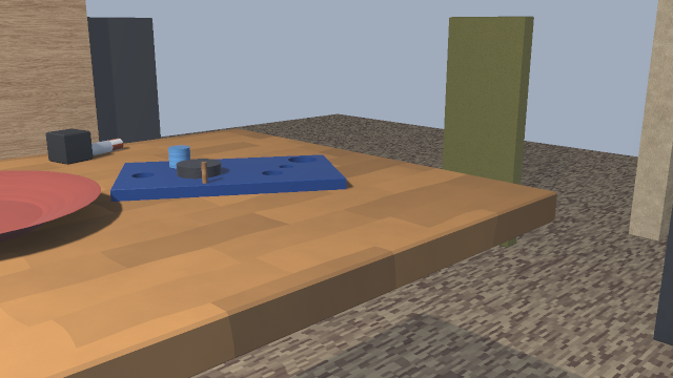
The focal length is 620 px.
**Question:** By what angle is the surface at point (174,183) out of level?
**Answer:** About 2 degrees

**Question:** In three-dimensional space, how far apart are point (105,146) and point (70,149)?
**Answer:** About 59 millimeters

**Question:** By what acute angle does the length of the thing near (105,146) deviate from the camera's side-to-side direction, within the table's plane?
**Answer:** About 63 degrees

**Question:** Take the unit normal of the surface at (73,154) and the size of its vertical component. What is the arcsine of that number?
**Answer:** About 0 degrees

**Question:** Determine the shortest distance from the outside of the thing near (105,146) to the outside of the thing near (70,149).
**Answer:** About 6 millimeters

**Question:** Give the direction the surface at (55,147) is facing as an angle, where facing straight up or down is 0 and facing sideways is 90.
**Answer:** About 90 degrees

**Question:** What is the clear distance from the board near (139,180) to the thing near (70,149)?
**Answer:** About 85 millimeters

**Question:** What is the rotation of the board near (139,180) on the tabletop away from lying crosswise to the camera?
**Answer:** About 12 degrees

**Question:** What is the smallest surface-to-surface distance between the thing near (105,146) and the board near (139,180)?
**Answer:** About 103 millimeters

